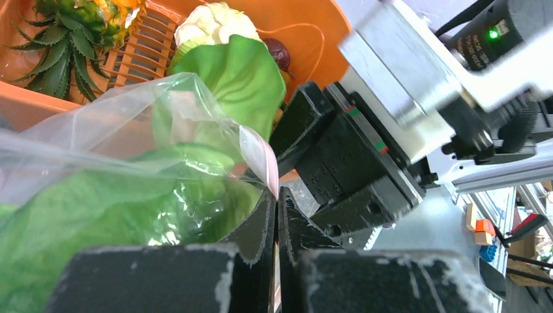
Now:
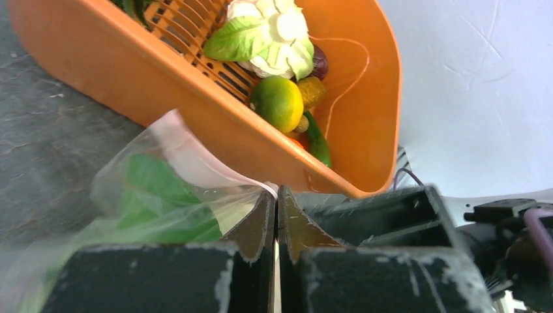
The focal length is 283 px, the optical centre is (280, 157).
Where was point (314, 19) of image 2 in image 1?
[261, 15]
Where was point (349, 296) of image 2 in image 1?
on the gripper
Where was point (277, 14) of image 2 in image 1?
[218, 26]
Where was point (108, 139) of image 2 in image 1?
hidden
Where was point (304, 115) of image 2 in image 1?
[280, 108]
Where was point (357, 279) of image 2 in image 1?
on the gripper
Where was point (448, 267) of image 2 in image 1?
on the gripper
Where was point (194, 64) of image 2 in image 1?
hidden
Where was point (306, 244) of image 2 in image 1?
on the gripper
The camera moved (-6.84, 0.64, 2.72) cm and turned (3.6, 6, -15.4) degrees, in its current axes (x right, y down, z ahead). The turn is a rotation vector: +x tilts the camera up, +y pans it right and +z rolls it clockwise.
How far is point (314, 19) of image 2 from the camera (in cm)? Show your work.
Same point in image 1: (261, 15)
Lens distortion: small
With the camera's turn undone = (261, 15) rotated by (-3.6, -6, 15.4) degrees = (268, 32)
Parallax in x = 268 - 314 = -46 px
Pixels from centre = 268 - 280 = -12 px
Depth = (focal length · move right - pixels from centre · move ahead) / parallax = (283 · (-6.84) - (-12) · 2.72) / (-46) = (-1935.72 - (-32.64)) / (-46) = -1903.08 / (-46) = 41.4 cm
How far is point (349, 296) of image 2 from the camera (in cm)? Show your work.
Same point in image 1: it moves with the camera, so can't triangulate
Estimated depth ≈ 3.0 cm
